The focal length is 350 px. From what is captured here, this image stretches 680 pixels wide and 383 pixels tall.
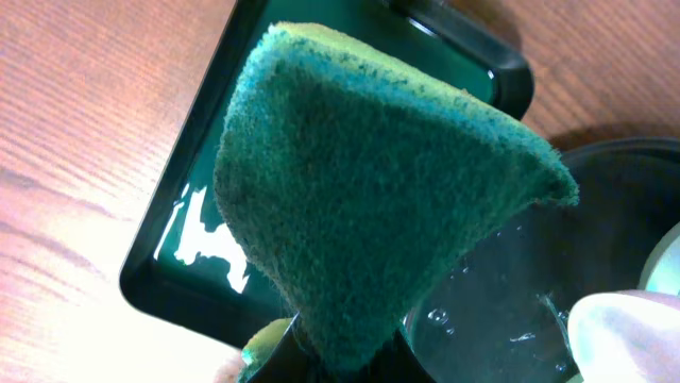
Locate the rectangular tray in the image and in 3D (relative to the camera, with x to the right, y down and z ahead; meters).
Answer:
[174,255], at (-0.131, 0.050, 0.268)

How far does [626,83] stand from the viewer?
267 mm

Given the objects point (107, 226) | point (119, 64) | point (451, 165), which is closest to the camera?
point (451, 165)

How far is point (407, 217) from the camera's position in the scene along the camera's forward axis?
0.201 ft

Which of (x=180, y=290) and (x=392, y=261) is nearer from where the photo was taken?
(x=392, y=261)

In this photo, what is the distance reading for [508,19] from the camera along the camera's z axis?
0.247 meters

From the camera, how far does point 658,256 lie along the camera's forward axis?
0.286 metres

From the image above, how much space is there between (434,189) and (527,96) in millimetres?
201

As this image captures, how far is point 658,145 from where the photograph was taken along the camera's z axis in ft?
0.887

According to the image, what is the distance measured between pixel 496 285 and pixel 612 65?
0.197 meters

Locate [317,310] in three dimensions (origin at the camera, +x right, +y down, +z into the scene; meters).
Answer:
(-0.005, 0.022, 0.065)

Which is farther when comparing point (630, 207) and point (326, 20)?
point (630, 207)

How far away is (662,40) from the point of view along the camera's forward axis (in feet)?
0.855

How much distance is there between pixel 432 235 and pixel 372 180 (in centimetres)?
1.5

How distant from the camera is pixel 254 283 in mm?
281

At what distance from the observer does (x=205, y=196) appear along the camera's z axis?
0.258m

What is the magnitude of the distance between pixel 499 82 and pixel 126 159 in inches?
10.83

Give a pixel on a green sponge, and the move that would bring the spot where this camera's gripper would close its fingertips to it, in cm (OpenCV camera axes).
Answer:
(371, 192), offset (0.6, -3.4, -3.5)

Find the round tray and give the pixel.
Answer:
[627, 192]

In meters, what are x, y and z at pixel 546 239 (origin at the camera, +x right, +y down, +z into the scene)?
(0.174, 0.041, 0.292)
